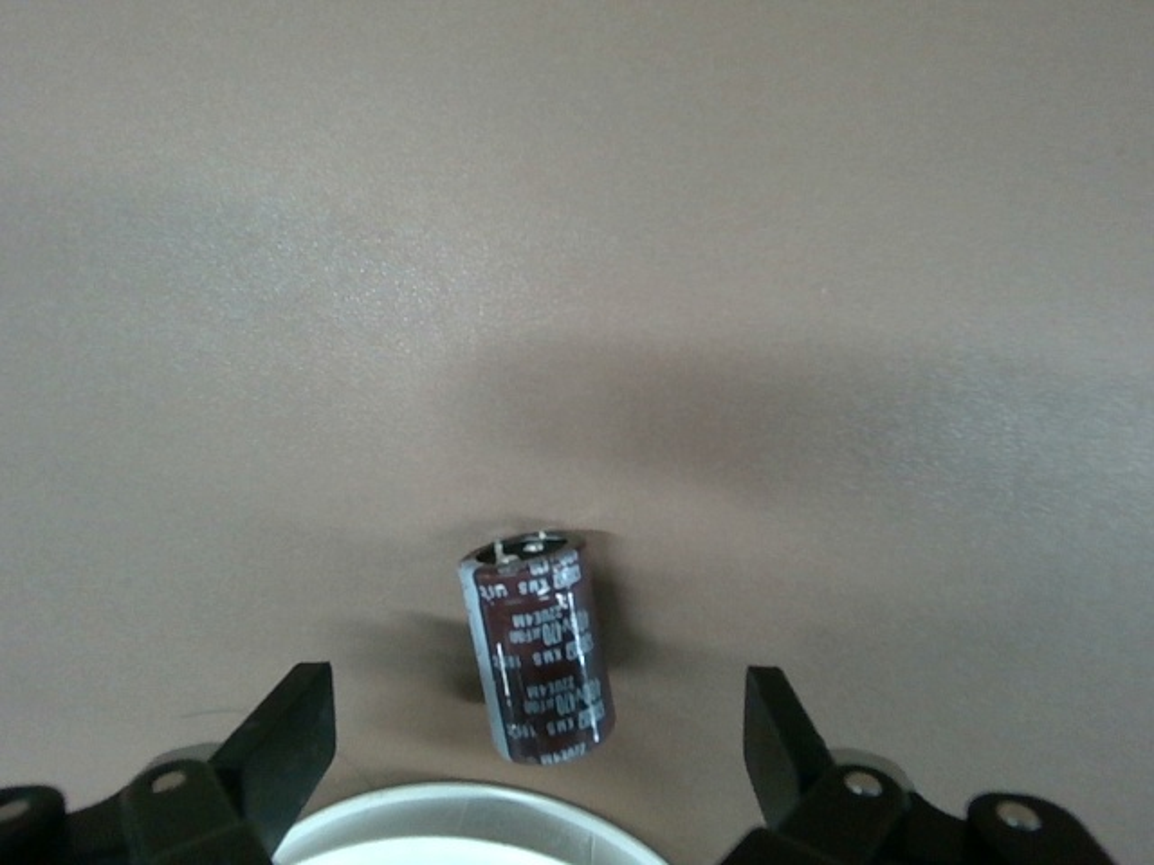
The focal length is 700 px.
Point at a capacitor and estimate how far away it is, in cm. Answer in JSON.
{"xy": [527, 584], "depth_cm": 15.0}
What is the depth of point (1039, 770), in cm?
17.8
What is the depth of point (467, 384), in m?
0.172
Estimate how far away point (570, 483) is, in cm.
17.4
